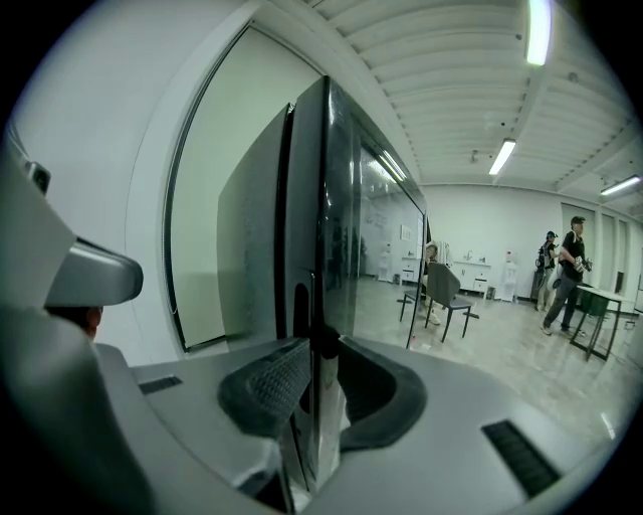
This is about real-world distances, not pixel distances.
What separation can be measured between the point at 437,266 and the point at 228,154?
189.7 cm

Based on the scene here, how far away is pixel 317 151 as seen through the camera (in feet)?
0.302

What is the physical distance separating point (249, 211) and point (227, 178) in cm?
67.1

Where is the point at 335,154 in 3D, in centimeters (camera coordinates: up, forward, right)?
(7.4, 9.5, 0.8)

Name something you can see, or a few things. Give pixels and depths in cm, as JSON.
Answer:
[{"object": "fridge door", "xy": [347, 231], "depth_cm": 10.4}]

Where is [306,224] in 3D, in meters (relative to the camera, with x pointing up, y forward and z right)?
(0.023, 0.100, -0.012)

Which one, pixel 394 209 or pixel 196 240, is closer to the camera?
pixel 394 209

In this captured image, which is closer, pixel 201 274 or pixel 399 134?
pixel 201 274

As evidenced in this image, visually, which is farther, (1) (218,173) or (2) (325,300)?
(1) (218,173)

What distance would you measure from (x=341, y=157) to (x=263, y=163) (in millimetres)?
77

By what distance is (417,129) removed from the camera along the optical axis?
1884 millimetres

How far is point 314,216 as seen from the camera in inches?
3.76

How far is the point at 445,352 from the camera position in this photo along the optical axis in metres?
1.110

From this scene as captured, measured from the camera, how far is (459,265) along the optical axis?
3058mm

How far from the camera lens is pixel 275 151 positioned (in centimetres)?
11.3

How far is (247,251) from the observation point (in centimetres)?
15.0

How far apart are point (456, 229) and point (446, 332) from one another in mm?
3326

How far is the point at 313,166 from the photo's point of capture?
9.5cm
